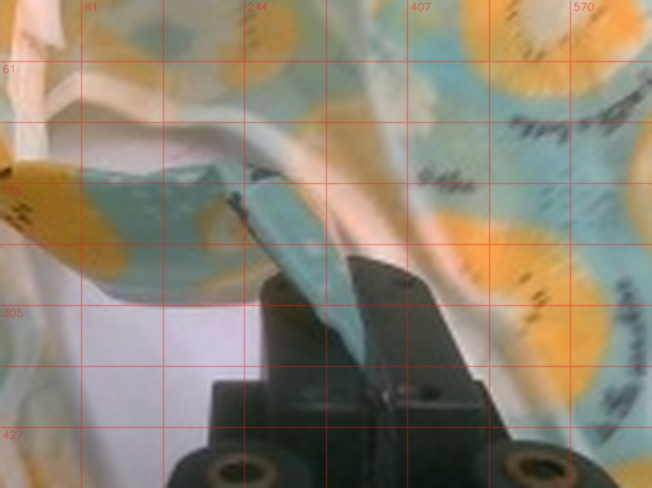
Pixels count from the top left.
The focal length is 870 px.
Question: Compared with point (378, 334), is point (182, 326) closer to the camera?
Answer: No

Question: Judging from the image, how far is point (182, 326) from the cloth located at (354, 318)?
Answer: Close to 9.1 cm.

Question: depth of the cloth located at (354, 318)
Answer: That's 9.9 cm.

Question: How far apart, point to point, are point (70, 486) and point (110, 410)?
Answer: roughly 1.7 cm

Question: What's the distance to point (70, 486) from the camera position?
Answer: Depth: 16.6 cm.

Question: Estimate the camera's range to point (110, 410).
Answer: It's 17.5 cm away.

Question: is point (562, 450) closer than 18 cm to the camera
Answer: Yes

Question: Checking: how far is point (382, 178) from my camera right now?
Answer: 19.6 cm or so.

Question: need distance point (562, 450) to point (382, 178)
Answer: Best guess: 12.3 cm.

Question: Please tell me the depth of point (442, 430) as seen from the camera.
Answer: It's about 8.1 cm away.

